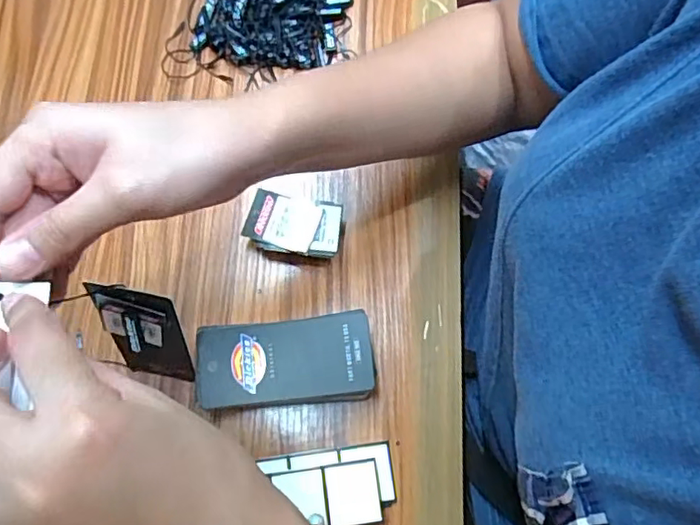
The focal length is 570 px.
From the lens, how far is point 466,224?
51.9 centimetres

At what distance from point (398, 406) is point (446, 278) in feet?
0.322

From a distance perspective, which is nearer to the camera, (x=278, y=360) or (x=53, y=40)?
(x=278, y=360)

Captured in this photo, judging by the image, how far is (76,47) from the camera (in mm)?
468

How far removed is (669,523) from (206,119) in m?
0.226

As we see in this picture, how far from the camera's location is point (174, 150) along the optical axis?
8.83 inches

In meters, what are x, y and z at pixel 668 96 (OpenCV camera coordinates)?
(0.117, -0.061, 0.209)

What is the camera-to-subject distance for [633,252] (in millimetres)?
229

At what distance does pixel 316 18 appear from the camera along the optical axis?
18.33 inches

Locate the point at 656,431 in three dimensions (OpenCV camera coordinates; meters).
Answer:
(0.110, 0.060, 0.204)

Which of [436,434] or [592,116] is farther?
[436,434]

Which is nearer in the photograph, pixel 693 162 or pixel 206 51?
pixel 693 162

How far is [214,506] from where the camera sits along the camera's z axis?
7.54 inches

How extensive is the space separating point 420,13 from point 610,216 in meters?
0.321

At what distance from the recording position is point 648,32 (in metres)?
0.253

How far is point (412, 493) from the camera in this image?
370mm

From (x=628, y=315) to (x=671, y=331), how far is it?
23mm

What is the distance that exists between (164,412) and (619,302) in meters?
0.183

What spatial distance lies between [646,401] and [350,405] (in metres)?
0.208

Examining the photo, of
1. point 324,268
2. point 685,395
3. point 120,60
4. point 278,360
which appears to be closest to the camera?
point 685,395

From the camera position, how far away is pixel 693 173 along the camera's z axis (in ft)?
0.669

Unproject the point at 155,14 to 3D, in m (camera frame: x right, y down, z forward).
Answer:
(-0.164, -0.208, 0.479)

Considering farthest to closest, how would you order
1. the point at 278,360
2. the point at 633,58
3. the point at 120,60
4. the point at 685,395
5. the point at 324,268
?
the point at 120,60
the point at 324,268
the point at 278,360
the point at 633,58
the point at 685,395
